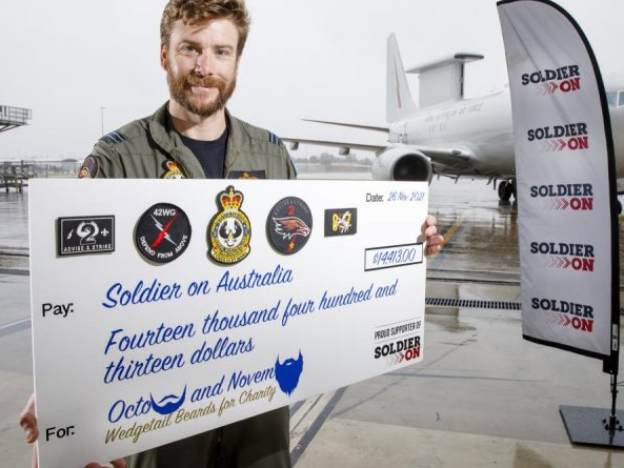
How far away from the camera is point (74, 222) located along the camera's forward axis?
1323mm

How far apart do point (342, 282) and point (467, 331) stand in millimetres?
3203

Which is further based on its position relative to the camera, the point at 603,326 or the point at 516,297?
the point at 516,297

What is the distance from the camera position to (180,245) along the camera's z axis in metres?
1.51

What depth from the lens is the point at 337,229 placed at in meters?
1.83

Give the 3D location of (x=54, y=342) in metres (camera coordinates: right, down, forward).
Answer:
(-0.68, 0.28, 1.33)

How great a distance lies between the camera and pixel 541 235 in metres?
3.44

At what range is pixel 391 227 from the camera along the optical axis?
1.98 m

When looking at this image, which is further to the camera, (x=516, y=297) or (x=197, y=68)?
(x=516, y=297)

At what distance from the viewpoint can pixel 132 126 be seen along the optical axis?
188 centimetres

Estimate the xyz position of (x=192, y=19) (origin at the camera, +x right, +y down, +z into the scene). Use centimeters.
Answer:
(-40, -73, 169)

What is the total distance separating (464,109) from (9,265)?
41.4ft

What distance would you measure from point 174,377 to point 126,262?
15.5 inches

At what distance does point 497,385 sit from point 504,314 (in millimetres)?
1870

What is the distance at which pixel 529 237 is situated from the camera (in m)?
3.51

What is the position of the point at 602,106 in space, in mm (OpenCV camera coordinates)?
(1832, -803, 3027)

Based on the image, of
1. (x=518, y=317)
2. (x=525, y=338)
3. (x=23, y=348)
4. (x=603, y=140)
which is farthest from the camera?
(x=518, y=317)

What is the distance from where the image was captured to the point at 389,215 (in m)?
1.97

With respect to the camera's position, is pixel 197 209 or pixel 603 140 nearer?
pixel 197 209

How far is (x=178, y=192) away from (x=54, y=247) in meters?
0.36

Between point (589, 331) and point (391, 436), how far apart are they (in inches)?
59.2

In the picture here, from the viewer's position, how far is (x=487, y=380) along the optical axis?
3574 millimetres

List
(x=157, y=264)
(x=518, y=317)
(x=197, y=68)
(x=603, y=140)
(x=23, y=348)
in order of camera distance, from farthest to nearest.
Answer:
(x=518, y=317)
(x=23, y=348)
(x=603, y=140)
(x=197, y=68)
(x=157, y=264)
